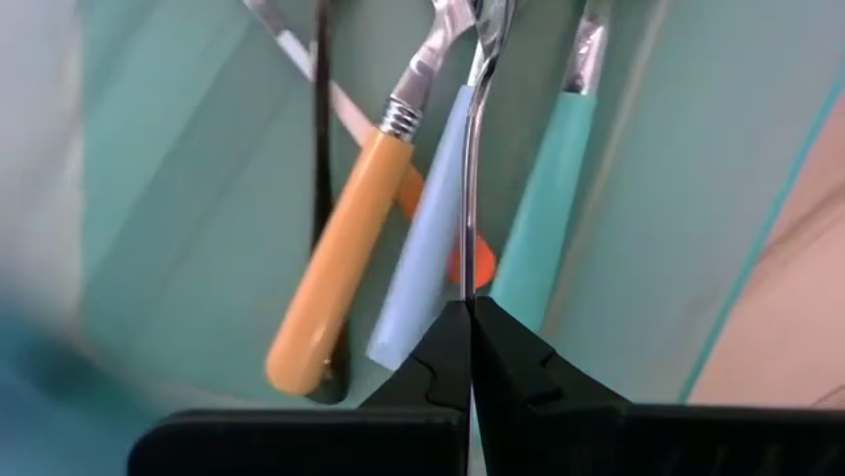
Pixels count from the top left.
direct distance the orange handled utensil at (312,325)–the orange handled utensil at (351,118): 6.5 cm
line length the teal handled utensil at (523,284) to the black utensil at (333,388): 7.9 cm
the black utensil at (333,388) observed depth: 15.6 cm
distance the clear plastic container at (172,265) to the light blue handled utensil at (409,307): 9.1 cm
